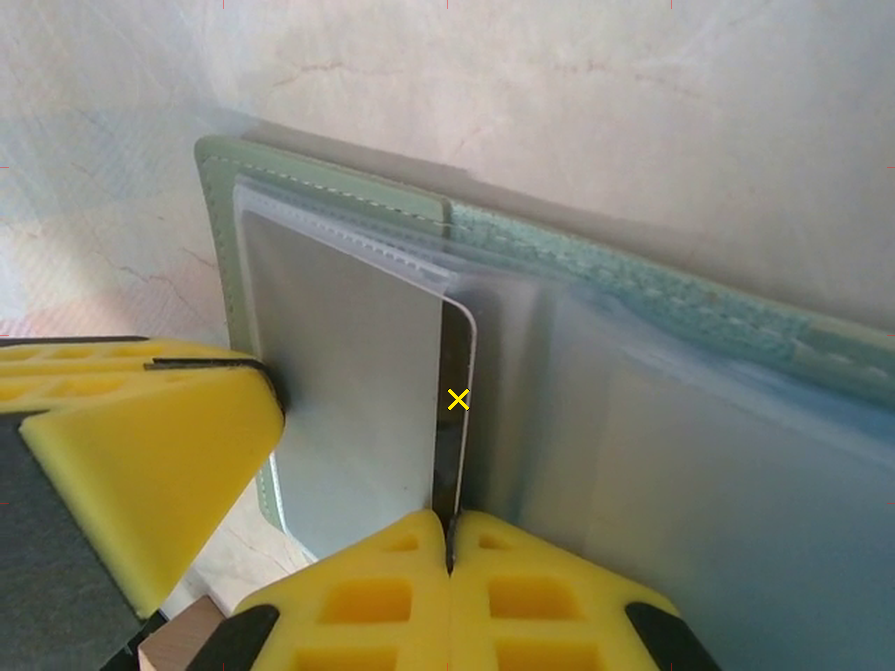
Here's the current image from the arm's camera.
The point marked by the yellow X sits 0.028 m from the gripper's fingertips.
